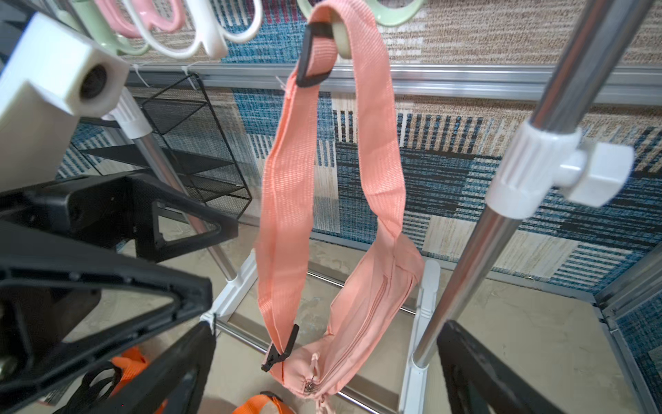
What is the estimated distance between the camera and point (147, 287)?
104mm

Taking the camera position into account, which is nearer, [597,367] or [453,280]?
[453,280]

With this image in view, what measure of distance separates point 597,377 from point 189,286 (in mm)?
612

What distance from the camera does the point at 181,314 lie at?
4.42 inches

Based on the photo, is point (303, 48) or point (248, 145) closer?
point (303, 48)

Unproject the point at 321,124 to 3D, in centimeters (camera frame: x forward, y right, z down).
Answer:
(46.8, -1.1, -15.0)

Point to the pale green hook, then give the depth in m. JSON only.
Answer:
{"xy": [396, 16], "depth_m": 0.313}

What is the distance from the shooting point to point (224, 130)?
21.86 inches

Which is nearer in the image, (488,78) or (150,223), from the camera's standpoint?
(150,223)

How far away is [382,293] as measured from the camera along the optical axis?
0.29 meters

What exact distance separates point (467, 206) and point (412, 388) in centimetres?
32.0

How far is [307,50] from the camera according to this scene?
0.408 feet

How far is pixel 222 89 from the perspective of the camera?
0.48 metres

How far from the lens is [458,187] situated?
1.474 ft

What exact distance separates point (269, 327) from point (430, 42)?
393 mm

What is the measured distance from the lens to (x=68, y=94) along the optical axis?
4.19 inches

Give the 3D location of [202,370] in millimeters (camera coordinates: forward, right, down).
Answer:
(88, -47, 59)

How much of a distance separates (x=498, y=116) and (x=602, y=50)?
31.1 cm

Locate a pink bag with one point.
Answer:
[362, 304]
